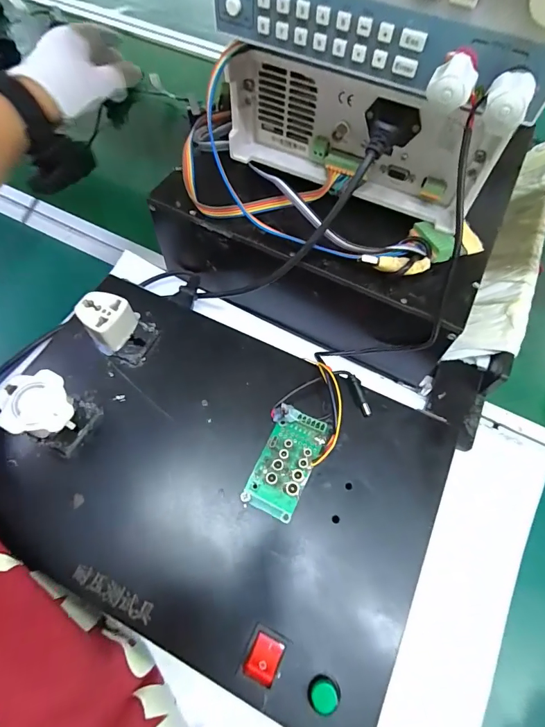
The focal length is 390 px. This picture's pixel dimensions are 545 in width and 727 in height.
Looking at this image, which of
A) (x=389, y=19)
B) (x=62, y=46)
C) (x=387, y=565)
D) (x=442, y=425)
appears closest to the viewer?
(x=389, y=19)

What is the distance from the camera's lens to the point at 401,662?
0.305 meters

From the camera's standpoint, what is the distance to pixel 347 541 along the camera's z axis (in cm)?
27.7

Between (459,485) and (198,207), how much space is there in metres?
0.347

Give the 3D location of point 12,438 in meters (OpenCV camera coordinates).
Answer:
(-0.196, 0.056, 0.294)

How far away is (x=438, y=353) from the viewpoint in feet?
1.085

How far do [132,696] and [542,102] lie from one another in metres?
0.411

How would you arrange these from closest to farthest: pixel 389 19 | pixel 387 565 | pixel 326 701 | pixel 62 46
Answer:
pixel 389 19
pixel 326 701
pixel 387 565
pixel 62 46

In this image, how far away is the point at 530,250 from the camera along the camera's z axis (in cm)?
40.8

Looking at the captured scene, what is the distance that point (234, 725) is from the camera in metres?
0.272

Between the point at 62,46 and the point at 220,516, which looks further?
the point at 62,46

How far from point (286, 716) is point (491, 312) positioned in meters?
0.373

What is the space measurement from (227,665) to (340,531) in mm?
109

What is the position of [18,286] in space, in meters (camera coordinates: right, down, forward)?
(-0.282, -0.085, 0.431)

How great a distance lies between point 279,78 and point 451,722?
1.631 ft

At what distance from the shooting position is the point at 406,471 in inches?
11.62

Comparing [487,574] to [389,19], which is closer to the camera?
[389,19]

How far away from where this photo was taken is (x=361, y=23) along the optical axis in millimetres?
217

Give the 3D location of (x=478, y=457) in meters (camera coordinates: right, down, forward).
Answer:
(0.193, 0.088, 0.364)

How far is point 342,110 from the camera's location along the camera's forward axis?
300mm

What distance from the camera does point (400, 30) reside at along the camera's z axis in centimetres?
21.3

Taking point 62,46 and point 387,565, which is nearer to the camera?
point 387,565

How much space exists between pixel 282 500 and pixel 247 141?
12.35 inches
